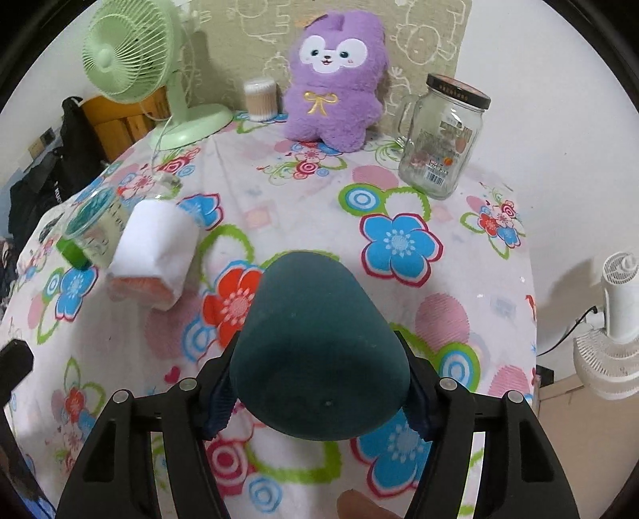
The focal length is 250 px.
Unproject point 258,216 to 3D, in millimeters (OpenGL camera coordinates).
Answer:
(-59, 55, -237)

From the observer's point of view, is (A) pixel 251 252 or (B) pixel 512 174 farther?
(B) pixel 512 174

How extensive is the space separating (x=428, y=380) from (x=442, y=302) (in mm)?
134

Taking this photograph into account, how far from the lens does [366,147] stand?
323mm

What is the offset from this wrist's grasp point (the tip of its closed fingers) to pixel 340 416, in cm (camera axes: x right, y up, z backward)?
(0.7, -1.6, 5.2)

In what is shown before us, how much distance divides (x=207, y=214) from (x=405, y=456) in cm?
28.2

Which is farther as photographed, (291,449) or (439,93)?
(439,93)

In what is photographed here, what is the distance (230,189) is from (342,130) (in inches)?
6.37

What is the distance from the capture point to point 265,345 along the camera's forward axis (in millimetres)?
72

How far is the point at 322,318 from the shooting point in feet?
0.253

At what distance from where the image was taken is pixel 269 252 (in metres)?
0.214

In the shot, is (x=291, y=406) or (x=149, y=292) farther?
(x=149, y=292)

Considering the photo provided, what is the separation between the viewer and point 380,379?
72 millimetres

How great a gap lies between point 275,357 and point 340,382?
0.022 metres

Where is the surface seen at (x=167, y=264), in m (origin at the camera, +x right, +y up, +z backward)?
(-0.107, 0.006, -0.151)

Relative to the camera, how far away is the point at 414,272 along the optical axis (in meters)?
0.208

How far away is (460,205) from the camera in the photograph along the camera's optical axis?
10.45 inches

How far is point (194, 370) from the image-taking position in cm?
15.5

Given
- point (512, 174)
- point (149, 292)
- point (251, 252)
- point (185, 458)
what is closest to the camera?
point (185, 458)

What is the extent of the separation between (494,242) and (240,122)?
442 millimetres

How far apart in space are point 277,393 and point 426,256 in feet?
0.634

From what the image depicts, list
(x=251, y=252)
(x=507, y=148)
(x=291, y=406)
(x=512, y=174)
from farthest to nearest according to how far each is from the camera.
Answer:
1. (x=512, y=174)
2. (x=507, y=148)
3. (x=251, y=252)
4. (x=291, y=406)

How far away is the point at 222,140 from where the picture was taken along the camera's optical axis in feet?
1.095

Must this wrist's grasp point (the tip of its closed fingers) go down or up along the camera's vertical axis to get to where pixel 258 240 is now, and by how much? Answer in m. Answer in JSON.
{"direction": "up", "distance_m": 0.065}

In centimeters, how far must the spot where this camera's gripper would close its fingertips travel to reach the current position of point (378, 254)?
11.5

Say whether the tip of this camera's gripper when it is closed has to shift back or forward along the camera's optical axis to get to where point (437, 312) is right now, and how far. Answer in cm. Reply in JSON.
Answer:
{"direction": "forward", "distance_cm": 5.9}

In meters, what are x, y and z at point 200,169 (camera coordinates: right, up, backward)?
(-0.161, 0.141, -0.288)
